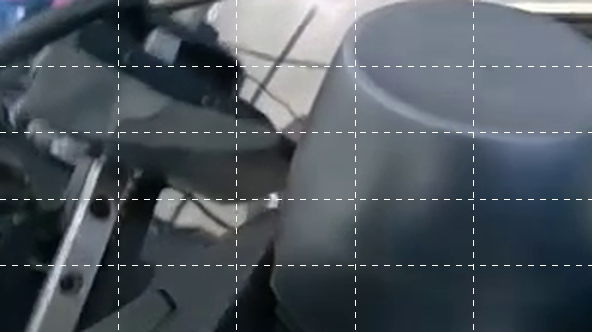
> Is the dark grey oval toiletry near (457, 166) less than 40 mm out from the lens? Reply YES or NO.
NO
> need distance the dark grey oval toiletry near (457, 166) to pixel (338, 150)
14 mm
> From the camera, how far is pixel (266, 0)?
3471 mm
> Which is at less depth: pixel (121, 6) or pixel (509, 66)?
Pixel (509, 66)
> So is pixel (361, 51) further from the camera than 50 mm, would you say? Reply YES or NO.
YES
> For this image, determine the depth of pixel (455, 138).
65 mm
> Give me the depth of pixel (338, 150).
73 mm
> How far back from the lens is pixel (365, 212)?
71 mm
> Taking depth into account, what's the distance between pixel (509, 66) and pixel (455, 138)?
16 mm
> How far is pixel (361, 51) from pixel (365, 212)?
19 mm
